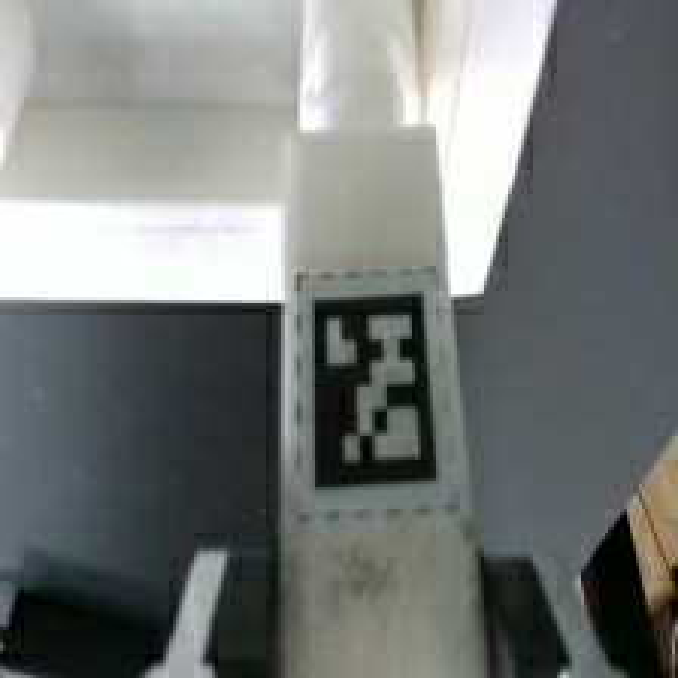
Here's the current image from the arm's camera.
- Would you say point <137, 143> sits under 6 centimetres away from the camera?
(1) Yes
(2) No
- (2) No
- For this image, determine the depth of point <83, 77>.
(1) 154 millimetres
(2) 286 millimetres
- (1) 154 millimetres
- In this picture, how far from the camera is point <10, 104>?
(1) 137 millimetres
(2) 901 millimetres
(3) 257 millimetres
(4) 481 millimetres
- (1) 137 millimetres
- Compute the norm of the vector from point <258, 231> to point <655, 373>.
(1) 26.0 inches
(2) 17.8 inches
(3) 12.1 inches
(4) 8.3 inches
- (4) 8.3 inches
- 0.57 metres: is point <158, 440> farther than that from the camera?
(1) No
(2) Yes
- (1) No
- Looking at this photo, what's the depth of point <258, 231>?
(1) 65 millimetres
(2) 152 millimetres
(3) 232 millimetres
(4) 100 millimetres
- (2) 152 millimetres
